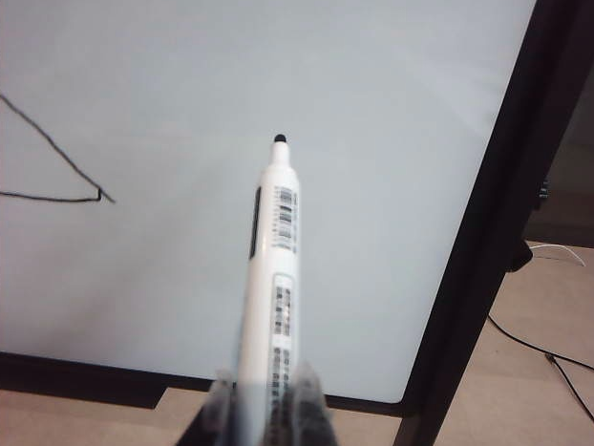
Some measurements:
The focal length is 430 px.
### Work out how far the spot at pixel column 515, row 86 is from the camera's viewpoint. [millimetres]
Somewhere near 255 millimetres.

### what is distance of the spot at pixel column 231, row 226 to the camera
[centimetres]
The depth is 32.6 centimetres.

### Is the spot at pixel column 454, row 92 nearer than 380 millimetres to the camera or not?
yes

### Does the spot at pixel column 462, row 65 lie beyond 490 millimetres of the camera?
no

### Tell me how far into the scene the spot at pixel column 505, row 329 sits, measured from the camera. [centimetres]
Roughly 159.1 centimetres from the viewpoint.

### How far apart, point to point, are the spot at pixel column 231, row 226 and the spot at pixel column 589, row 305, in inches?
Straight line: 77.3 inches.

